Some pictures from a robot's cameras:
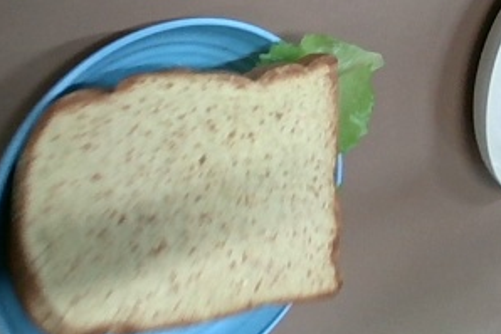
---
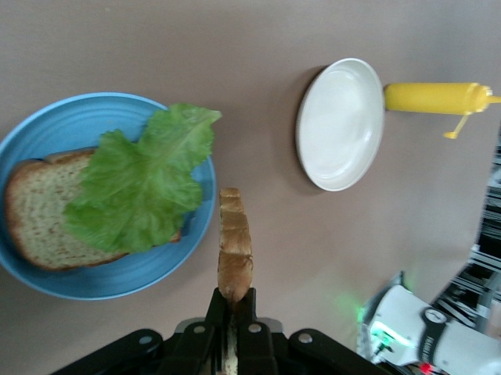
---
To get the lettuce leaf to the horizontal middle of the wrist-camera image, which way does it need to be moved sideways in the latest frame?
right
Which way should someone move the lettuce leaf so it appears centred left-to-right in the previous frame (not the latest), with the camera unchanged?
left
